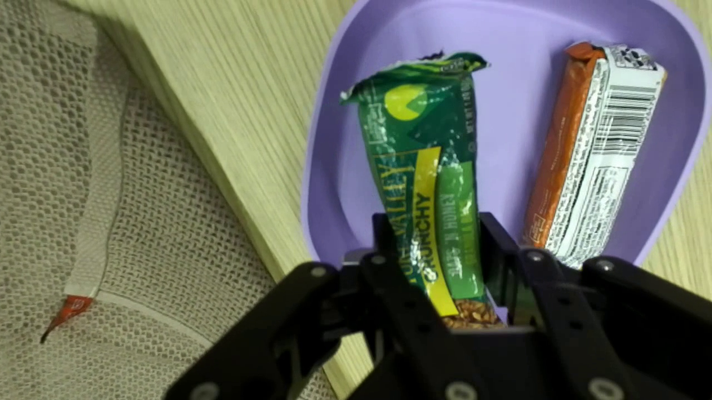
Depth-wise, which is further back, the green granola bar located at [426, 161] or the white-and-orange bar located at [606, 150]?
(A) the green granola bar (B) the white-and-orange bar
B
What's the distance between point [602, 216] and the green granola bar located at [426, 161]?
(A) 32.7 cm (B) 20.2 cm (C) 53.0 cm (D) 12.5 cm
D
What's the distance to the purple plate located at [512, 121] from the camera position?
(A) 35.2 cm (B) 21.9 cm (C) 56.7 cm
B
does point [575, 380] sit further than 20 cm away from the lens
(A) No (B) Yes
A
Quick one: depth of point [265, 116]?
(A) 33.2 cm (B) 22.1 cm
B
